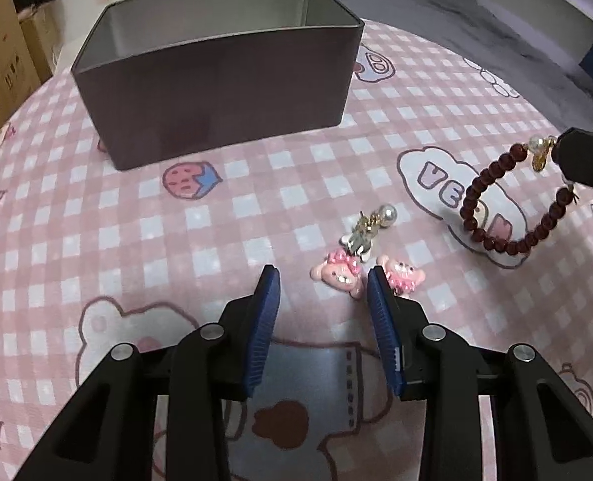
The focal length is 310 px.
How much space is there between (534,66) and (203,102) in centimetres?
110.2

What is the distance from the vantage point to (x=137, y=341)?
0.112 meters

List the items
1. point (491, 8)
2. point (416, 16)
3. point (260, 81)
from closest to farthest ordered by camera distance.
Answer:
point (260, 81), point (416, 16), point (491, 8)

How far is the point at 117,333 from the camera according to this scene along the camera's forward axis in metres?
0.112

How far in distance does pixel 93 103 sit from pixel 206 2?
110mm

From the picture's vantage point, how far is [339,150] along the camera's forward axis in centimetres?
16.6

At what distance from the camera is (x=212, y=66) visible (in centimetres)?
11.6

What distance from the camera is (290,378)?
11.2 cm

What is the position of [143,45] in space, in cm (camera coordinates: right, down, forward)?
(-11.1, -13.0, 16.4)

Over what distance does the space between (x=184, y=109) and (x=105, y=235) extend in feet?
0.239

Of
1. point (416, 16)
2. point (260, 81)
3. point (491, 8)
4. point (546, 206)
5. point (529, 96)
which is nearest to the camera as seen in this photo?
point (260, 81)

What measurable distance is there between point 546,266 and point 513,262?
1.17 inches

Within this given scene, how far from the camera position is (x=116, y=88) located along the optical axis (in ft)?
0.348

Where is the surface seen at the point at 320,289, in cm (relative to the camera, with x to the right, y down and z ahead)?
(1.0, 2.1, 12.9)

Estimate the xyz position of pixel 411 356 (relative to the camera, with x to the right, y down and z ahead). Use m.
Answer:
(0.029, 0.031, 0.073)

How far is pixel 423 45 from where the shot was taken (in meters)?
0.250

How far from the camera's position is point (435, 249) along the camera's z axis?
0.141 metres

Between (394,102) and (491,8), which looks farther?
(491,8)

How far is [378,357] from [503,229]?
0.106 m

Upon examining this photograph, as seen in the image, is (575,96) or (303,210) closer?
(303,210)

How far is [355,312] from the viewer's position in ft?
0.411

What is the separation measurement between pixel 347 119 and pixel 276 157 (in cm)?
5.5
